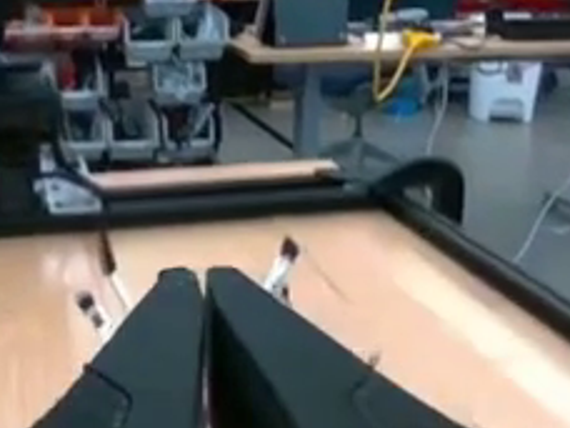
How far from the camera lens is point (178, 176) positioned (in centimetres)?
89.2

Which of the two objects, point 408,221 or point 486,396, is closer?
point 486,396

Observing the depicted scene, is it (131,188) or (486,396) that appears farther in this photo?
(131,188)

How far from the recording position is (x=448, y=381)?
0.541m

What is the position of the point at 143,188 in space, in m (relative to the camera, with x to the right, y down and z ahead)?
(-0.144, -0.025, 0.815)

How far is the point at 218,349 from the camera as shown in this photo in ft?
0.290

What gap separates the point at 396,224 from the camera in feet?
2.645

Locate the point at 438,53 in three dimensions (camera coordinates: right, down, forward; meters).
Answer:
(0.426, -0.463, 2.446)

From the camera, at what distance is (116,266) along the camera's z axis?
67.0 centimetres

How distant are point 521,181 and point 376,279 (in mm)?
3130

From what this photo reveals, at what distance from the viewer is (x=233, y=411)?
0.087 meters

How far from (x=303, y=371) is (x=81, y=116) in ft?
7.689

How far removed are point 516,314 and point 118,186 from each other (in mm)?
396

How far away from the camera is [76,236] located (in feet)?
2.402

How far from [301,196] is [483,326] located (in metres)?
0.260

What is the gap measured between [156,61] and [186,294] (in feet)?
7.299

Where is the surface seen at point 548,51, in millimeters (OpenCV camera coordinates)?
(766, -491, 2604)

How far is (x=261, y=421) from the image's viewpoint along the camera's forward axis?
7.8cm

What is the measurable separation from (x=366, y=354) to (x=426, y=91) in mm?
4149

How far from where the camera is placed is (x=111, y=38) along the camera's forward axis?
2191 millimetres
